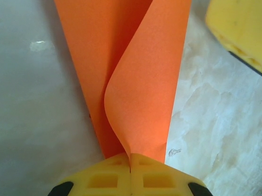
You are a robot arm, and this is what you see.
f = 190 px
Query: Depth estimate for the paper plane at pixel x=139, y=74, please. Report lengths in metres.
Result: The depth is 0.090 metres.
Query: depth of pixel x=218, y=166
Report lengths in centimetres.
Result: Roughly 19.0 centimetres from the viewpoint.
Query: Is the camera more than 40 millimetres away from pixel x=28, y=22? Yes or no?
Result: Yes
